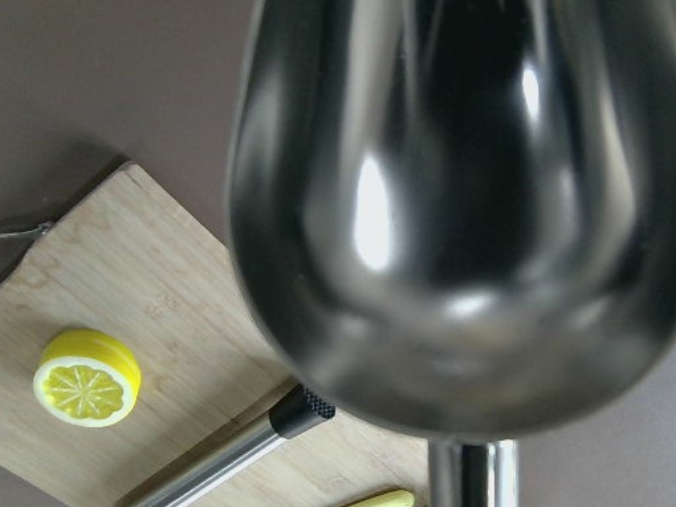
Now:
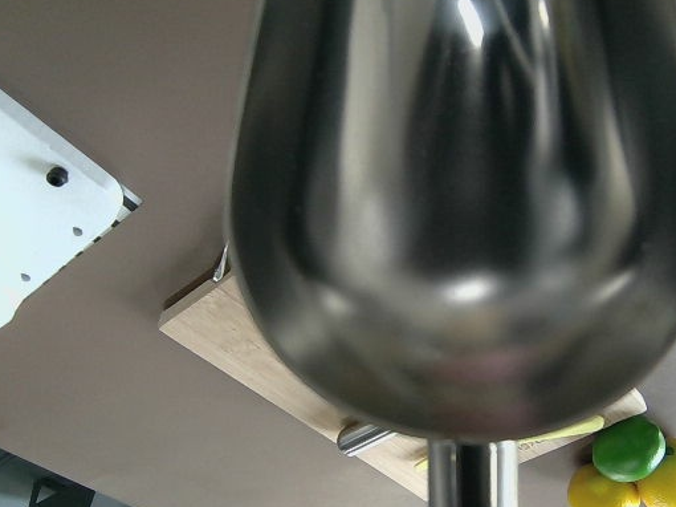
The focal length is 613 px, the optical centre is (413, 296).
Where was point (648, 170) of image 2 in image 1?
on the gripper
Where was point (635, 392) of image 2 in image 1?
hidden
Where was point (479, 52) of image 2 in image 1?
out of view
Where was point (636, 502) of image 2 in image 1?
out of view
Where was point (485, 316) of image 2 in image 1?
moved
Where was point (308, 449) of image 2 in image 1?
out of view
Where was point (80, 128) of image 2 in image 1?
out of view
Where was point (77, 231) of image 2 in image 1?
out of view
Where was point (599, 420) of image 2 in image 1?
[407, 496]
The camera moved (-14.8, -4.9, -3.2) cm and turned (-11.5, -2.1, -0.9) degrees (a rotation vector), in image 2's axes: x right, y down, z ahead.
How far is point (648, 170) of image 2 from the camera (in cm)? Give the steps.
In image 1: it moves with the camera, so can't triangulate
Depth ~ 12.5 cm
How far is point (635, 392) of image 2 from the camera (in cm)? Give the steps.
In image 1: hidden, so can't triangulate
Depth ~ 52.4 cm
